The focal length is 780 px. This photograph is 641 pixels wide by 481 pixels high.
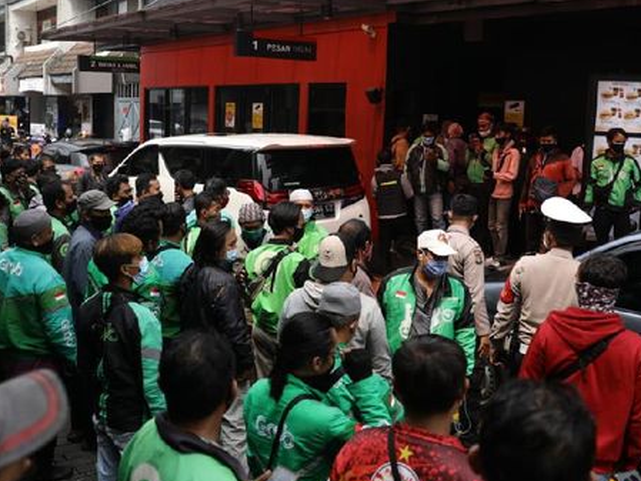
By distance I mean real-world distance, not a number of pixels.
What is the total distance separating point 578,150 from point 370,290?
8.04 meters

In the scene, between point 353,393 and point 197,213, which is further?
point 197,213

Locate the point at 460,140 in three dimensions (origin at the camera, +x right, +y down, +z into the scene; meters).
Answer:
(2.18, -1.56, 12.21)

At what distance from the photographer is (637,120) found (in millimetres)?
10747

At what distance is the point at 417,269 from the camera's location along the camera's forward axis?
4.67 metres

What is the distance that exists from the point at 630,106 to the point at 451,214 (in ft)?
20.8

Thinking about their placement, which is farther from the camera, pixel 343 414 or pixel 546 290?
pixel 546 290

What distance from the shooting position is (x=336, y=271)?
165 inches

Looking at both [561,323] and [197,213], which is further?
[197,213]

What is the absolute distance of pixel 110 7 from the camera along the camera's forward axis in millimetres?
29582

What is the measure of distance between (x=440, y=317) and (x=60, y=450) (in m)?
2.97

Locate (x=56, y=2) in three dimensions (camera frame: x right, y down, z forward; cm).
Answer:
(-1142, -1031, 3339)

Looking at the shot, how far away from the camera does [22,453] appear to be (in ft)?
4.64

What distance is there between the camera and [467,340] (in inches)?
180

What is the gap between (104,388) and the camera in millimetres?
3890

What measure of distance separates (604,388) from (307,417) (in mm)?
1386

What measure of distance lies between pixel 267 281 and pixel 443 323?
3.85 feet

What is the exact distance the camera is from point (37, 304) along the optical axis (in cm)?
453

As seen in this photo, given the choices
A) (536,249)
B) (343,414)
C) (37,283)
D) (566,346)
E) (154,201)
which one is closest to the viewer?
(343,414)

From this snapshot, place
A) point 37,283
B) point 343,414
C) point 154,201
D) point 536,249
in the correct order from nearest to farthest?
point 343,414
point 37,283
point 154,201
point 536,249

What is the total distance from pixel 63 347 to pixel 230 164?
229 inches

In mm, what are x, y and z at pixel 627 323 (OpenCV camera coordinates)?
(1988, 536, 5099)

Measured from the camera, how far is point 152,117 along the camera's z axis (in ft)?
70.3
